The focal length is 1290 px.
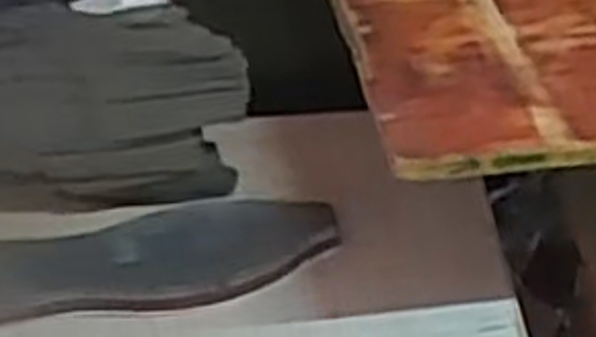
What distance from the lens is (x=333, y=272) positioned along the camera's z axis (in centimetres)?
101.3

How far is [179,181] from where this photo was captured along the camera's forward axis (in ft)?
3.691

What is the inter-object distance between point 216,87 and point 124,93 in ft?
0.272

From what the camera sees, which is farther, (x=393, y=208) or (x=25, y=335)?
(x=393, y=208)

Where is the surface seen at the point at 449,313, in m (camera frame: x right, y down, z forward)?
(0.110, 0.106, 0.950)

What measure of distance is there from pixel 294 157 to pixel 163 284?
239mm

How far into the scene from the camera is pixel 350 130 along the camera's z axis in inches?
47.72

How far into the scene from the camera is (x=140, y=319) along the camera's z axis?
0.952 m

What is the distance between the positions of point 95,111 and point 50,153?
55 mm

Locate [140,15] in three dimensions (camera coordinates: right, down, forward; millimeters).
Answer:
(-129, -126, 1061)

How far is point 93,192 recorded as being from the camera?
1.102 meters

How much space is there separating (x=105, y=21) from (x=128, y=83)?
2.17 inches

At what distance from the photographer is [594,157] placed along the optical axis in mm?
906

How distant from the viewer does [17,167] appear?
3.536 feet

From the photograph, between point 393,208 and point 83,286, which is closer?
point 83,286

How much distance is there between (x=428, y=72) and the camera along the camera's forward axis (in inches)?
38.89

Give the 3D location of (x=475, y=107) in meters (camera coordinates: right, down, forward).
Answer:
(0.126, -0.043, 0.938)

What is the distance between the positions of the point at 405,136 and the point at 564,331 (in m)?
0.283

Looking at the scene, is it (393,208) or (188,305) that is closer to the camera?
(188,305)

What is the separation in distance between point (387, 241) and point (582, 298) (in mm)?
174

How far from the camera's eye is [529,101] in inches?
37.03
